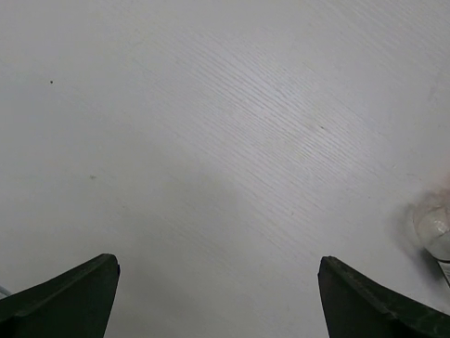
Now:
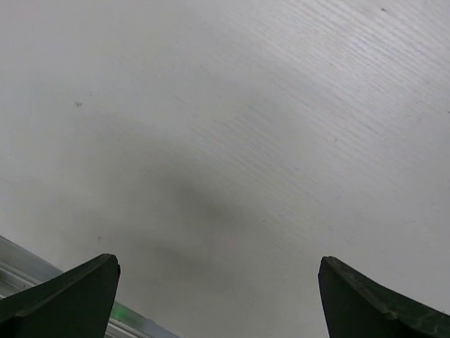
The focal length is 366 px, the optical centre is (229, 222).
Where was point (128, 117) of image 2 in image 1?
[132, 189]
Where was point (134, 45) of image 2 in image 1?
[142, 137]
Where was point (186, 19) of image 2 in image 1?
[184, 122]
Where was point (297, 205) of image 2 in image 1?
[263, 263]
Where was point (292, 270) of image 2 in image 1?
[259, 318]
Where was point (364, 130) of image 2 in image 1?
[312, 207]
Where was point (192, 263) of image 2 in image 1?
[175, 312]
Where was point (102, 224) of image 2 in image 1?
hidden
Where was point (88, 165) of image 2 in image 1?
[92, 226]
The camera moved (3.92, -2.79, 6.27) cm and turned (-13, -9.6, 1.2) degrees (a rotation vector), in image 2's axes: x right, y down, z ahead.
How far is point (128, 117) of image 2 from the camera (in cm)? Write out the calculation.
In image 1: (132, 189)
Lens distortion: small
Corrected for the turn = (132, 189) rotated by (13, 9.6, -1.2) degrees = (191, 106)
Disparity in x = 191 - 128 = 63 px
Pixels from centre = 191 - 229 = -38 px
Depth = (focal length * move right - pixels from centre * move ahead) / disparity = (366 * 3.92 - (-38) * 6.27) / 63 = (1434.72 - (-238.26)) / 63 = 1672.98 / 63 = 26.6 cm
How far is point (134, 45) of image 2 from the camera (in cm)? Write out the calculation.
In image 1: (142, 137)
Lens distortion: small
Corrected for the turn = (142, 137) rotated by (13, 9.6, -1.2) degrees = (198, 48)
Disparity in x = 198 - 134 = 64 px
Pixels from centre = 198 - 229 = -31 px
Depth = (focal length * move right - pixels from centre * move ahead) / disparity = (366 * 3.92 - (-31) * 6.27) / 64 = (1434.72 - (-194.37)) / 64 = 1629.09 / 64 = 25.5 cm
